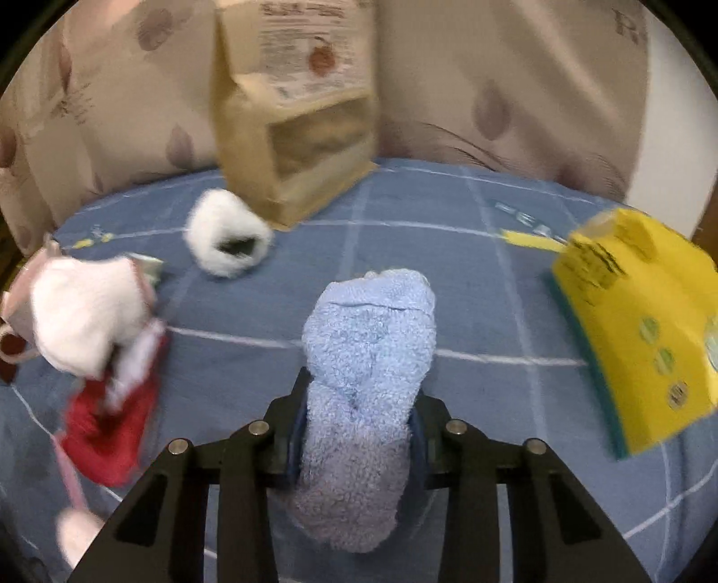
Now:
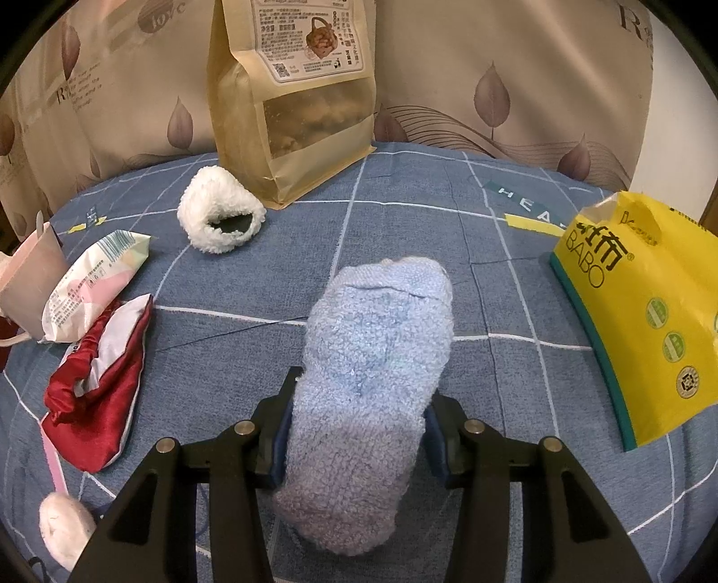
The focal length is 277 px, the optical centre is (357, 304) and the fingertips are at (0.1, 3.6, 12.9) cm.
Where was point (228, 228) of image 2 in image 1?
[237, 252]
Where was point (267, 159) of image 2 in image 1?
[273, 183]
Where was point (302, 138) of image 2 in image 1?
[306, 160]
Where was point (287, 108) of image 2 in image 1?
[291, 131]
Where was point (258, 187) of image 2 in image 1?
[265, 209]
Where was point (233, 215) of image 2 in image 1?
[242, 239]
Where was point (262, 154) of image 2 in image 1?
[268, 177]
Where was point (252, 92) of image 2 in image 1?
[256, 115]
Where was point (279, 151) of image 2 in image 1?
[284, 174]
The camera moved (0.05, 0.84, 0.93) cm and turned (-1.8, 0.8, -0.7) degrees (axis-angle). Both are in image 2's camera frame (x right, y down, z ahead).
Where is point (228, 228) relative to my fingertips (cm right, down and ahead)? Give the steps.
Same point in image 1: (237, 252)
Lens distortion: too large to triangulate
Estimated depth ≈ 17.8 cm
Right of the camera ≈ -9.3 cm
Down from the camera ≈ -5.4 cm
From the fingertips = (right, down, depth) - fingertips = (-9.3, -5.4, 17.8) - (0.1, 3.6, 12.9) = (-9.4, -9.0, 4.9) cm
Between the fingers? no
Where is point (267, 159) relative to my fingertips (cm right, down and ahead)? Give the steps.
Same point in image 1: (273, 183)
Lens distortion: too large to triangulate
Estimated depth ≈ 18.4 cm
Right of the camera ≈ -6.9 cm
Down from the camera ≈ -11.1 cm
From the fingertips = (right, down, depth) - fingertips = (-6.9, -11.1, 18.4) - (0.1, 3.6, 12.9) = (-7.0, -14.7, 5.5) cm
Between the fingers? no
